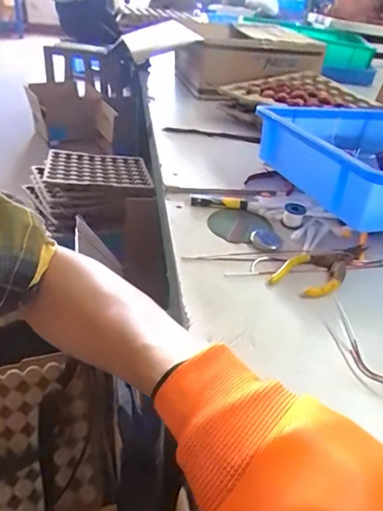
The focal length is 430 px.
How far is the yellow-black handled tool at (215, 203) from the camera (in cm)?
59.0
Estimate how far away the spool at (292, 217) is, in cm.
55.9
